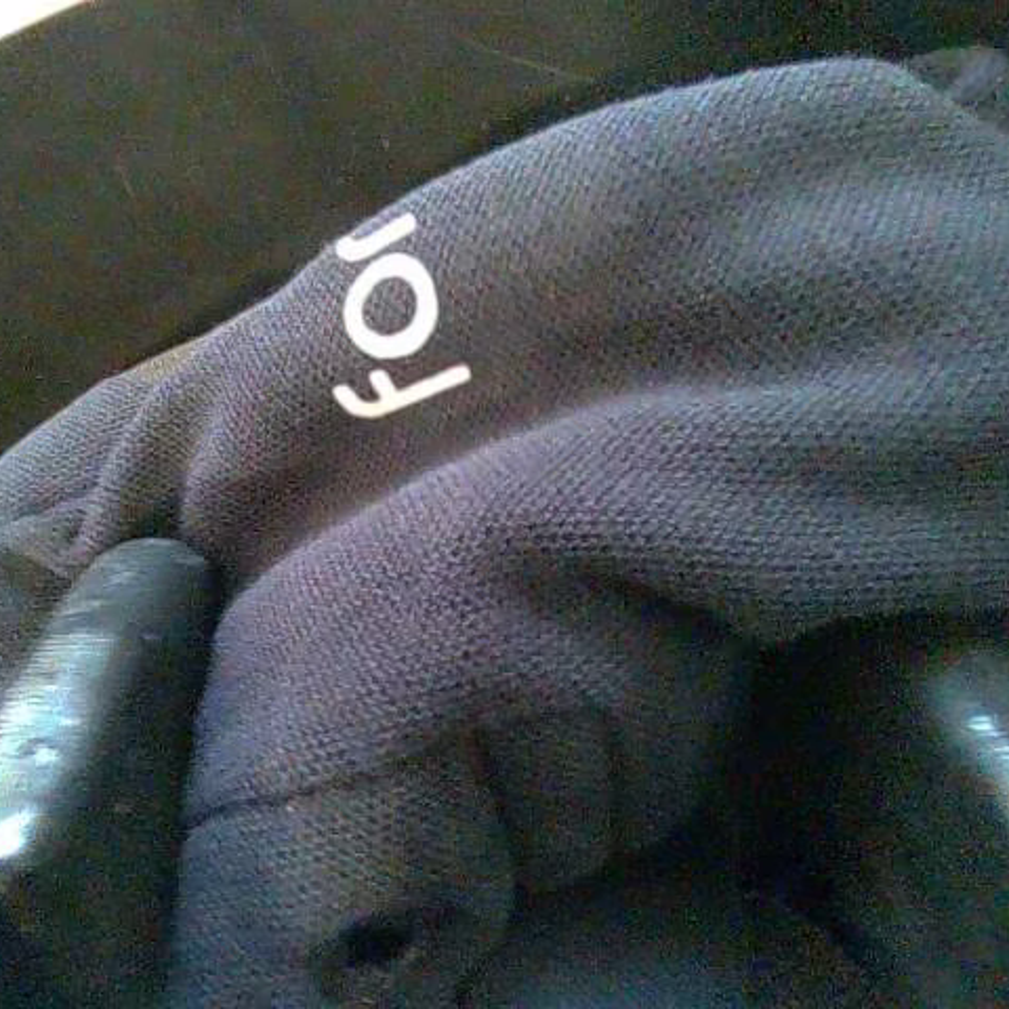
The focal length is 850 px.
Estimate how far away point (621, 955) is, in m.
0.073
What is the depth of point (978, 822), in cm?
6.0
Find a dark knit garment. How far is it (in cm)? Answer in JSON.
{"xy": [680, 387], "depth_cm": 7.1}
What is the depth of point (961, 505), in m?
0.062
